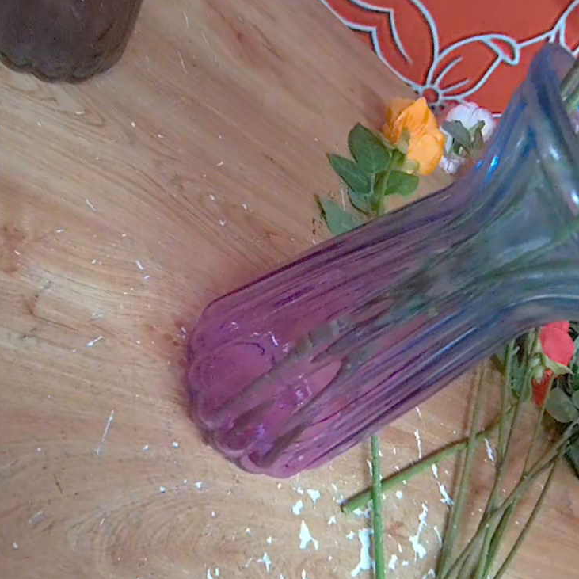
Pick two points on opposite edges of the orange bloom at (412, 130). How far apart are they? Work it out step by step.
Real size ≈ 7.5 cm
Opposite edges: (393, 101), (436, 167)
Size in pixels = √((436 − 393)² + (167 − 101)²) = 79 px
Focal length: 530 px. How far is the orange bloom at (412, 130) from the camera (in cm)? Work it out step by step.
Distance = focal length × real size / size in pixels = 530 × 7.5 / 79 = 50.3 cm
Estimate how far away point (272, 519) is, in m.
0.302
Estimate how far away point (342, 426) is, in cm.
25.0
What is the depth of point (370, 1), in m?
0.609
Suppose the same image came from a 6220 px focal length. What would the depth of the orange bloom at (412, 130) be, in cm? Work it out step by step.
Distance = focal length × real size / size in pixels = 6220 × 7.5 / 79 = 590.5 cm
